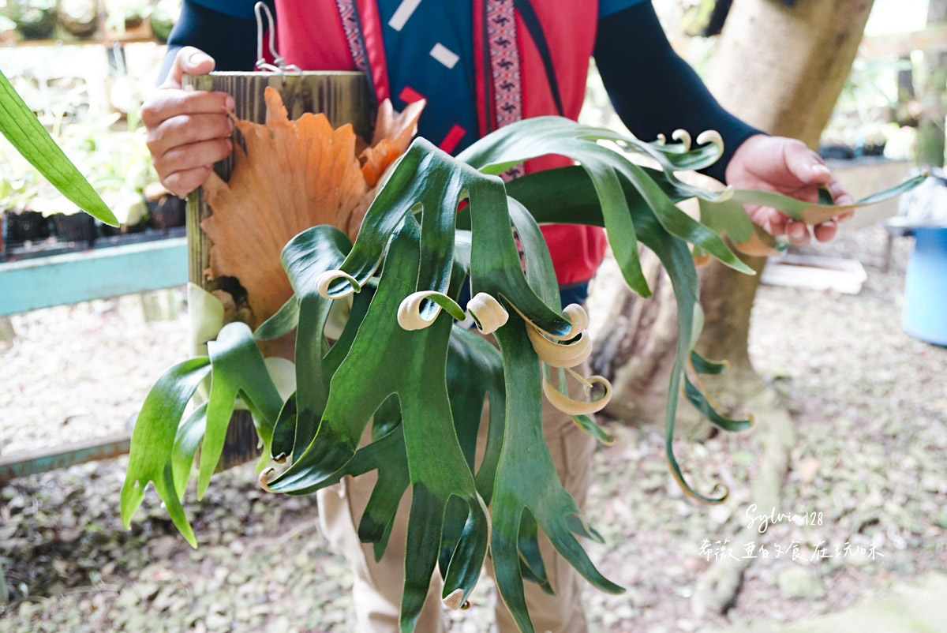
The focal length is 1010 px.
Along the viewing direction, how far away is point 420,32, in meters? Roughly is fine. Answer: ~0.92 m
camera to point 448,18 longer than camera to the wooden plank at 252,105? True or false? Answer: true
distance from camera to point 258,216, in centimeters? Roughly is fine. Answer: ~81 cm
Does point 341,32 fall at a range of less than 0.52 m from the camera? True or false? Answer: false
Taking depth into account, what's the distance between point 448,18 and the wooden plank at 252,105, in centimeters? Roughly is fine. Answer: ~23 cm
